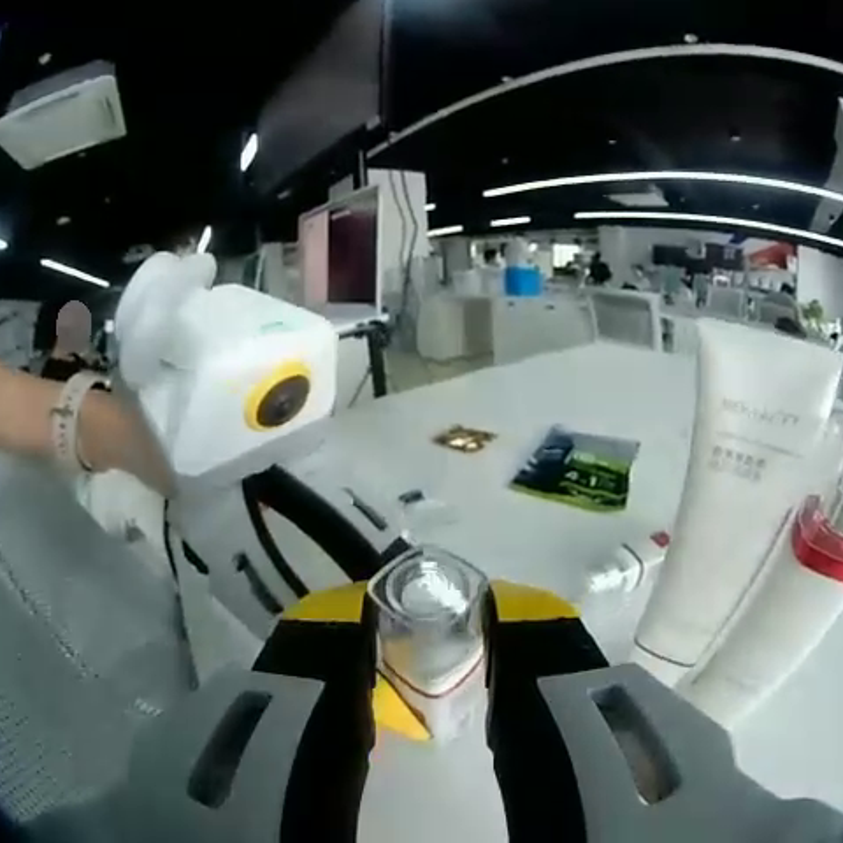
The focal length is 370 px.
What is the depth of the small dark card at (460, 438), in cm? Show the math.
Physical size ≈ 6.6 cm
Edge pixels: (438, 434), (487, 444)
Size in the image = √((487 - 438)² + (444 - 434)²) = 50 px
Distance from the camera = focal length × physical size / size in the image = 370 × 6.6 / 50 = 48.8 cm
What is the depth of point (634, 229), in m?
4.294
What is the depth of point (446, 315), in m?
3.579
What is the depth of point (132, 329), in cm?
8.8
